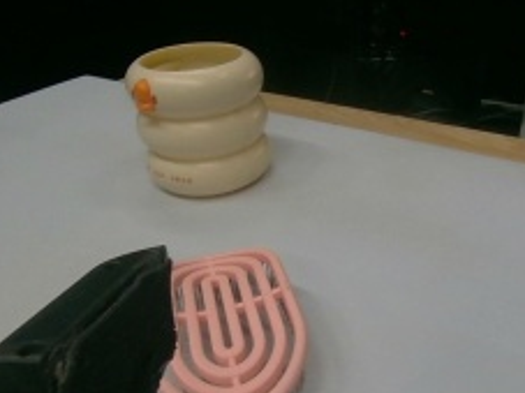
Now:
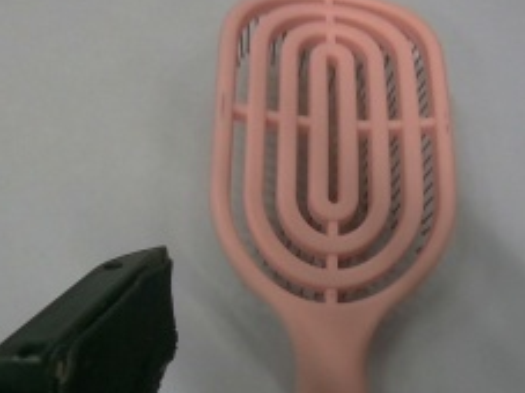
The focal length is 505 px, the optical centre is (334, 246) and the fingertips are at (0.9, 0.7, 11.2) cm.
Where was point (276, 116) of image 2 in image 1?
[183, 315]
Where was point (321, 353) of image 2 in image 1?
out of view
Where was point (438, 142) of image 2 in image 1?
[284, 296]
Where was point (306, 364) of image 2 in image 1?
out of view
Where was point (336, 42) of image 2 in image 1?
[216, 274]
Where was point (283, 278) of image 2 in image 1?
out of view
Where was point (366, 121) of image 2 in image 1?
[240, 303]
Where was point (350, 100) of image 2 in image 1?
[229, 296]
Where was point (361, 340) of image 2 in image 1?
out of view
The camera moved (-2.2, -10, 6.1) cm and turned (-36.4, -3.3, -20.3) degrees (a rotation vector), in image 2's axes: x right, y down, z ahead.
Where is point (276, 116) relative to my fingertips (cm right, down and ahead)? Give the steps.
In image 1: (183, 315)
Lens distortion: small
Corrected for the turn = (183, 315) rotated by (36.4, 3.3, 20.3) degrees = (240, -85)
Parallax in y = -85 - 116 = -201 px
Pixels from centre = -85 - 246 = -331 px
Depth = (focal length * move down - pixels from centre * move ahead) / parallax = (505 * (-10) - (-331) * 6.1) / (-201) = (-5050 - (-2019.1)) / (-201) = -3030.9 / (-201) = 15.1 cm
Right of the camera = (x - centre x) * depth / focal length = (276 - 334) * 15.1 / 505 = -1.7 cm
Down from the camera = (y - centre y) * depth / focal length = (116 - 246) * 15.1 / 505 = -3.9 cm
Offset = (right, down, depth) - fingertips = (-1.7, -3.9, 15.1) - (0.9, 0.7, 11.2) = (-2.6, -4.6, 3.9) cm
Would the fingertips close on that exact spot? no
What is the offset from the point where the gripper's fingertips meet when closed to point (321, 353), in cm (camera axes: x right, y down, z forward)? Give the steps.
In image 1: out of view, so can't triangulate
Estimated depth ≈ 14.3 cm
Right of the camera = (x - centre x) * depth / focal length = (321 - 334) * 14.3 / 505 = -0.4 cm
Down from the camera = (y - centre y) * depth / focal length = (353 - 246) * 14.3 / 505 = 3.0 cm
Offset = (right, down, depth) - fingertips = (-0.4, 3.0, 14.3) - (0.9, 0.7, 11.2) = (-1.3, 2.3, 3.1) cm
Would the fingertips close on that exact spot? no
